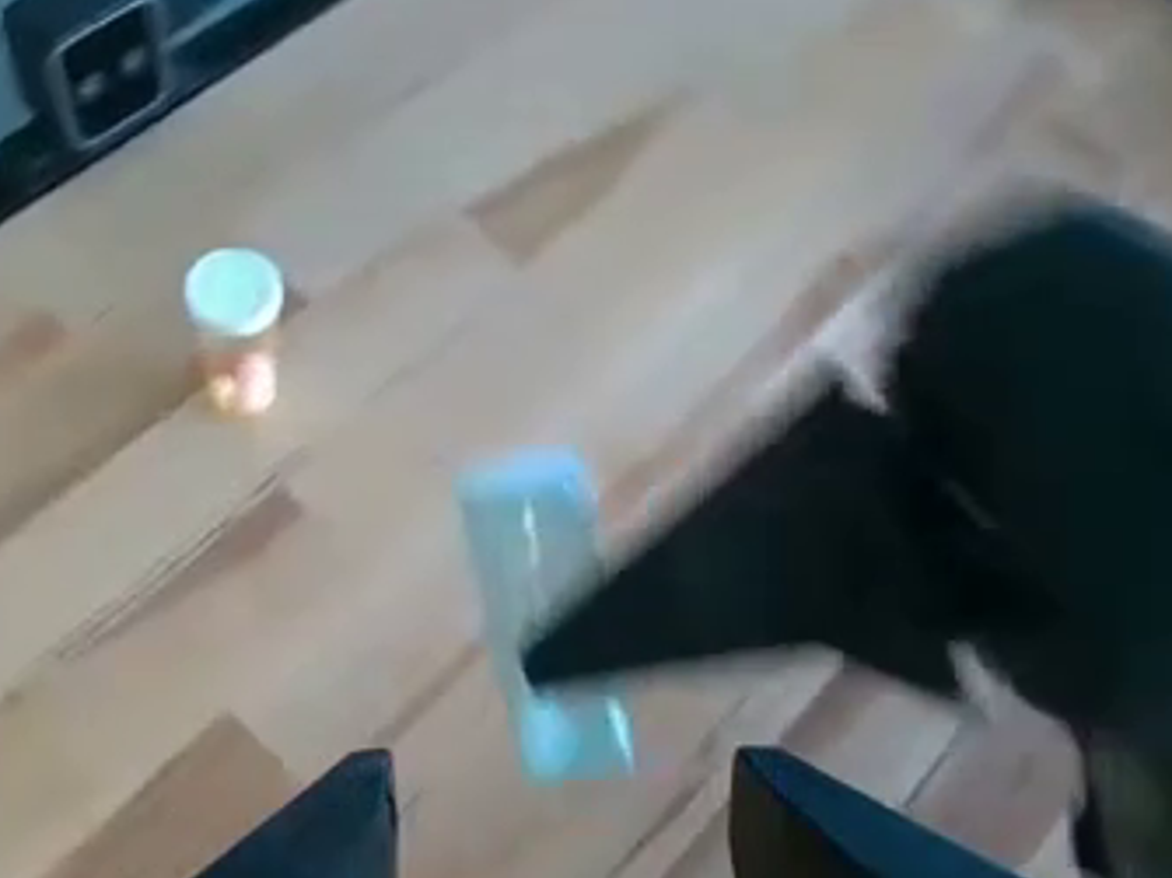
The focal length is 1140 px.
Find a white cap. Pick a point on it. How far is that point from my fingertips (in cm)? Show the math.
Where the fingertips would meet: pixel (583, 791), depth: about 10.9 cm
White cap: pixel (236, 295), depth: about 33.0 cm
Ahead = object depth - fingertip depth = 33.0 - 10.9 = 22.1 cm
Right of the fingertips: about -8.0 cm
Down from the fingertips: about -10.7 cm
Straight-line distance = sqrt(ahead^2 + right^2 + down^2) = sqrt(22.1^2 + (-8.0)^2 + (-10.7)^2) = 25.8 cm
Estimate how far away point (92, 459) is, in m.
0.370
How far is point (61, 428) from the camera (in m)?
0.371
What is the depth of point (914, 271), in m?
0.447
